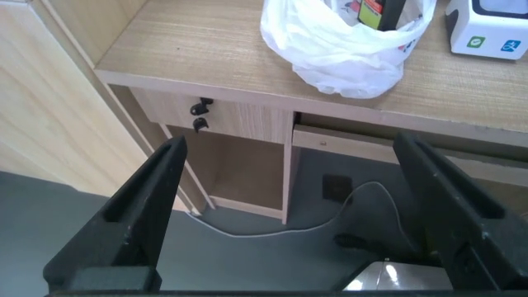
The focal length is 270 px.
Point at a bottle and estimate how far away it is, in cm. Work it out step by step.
Position in the image: (380, 11)
Opposite edges: (358, 15), (400, 15)
Size in pixels = 400 − 358 = 42 px
Real size ≈ 6.4 cm
Distance from the camera = focal length × real size / size in pixels = 270 × 6.4 / 42 = 41.1 cm
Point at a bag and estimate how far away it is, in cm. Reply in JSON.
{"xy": [347, 58], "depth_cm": 33.2}
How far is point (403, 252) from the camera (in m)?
0.924
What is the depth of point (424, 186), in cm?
10.3
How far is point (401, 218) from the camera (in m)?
0.984
